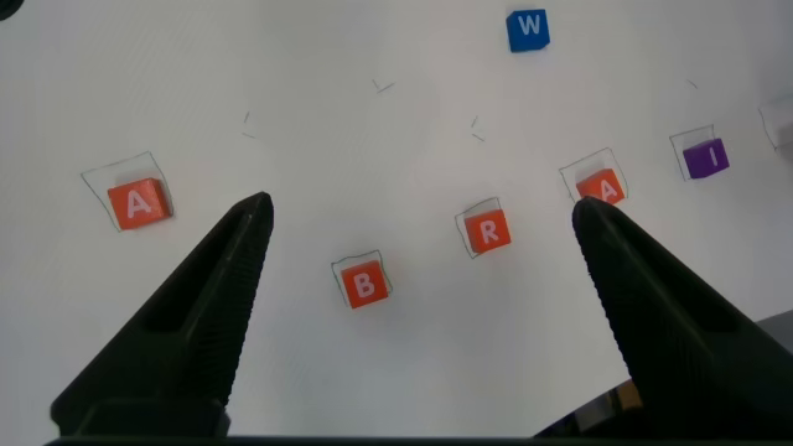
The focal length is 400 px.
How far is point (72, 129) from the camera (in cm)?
28.2
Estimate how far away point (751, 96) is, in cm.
39.7
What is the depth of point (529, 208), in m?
0.349
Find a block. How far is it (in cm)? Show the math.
Pixel: (139, 202)
Endpoints: (132, 183), (146, 224)
Span in pixels = √((146 − 132)² + (224 − 183)²) = 43 px
True span ≈ 3.0 cm
Depth = focal length × true span ÷ span in pixels = 400 × 3.0 ÷ 43 = 27.9 cm
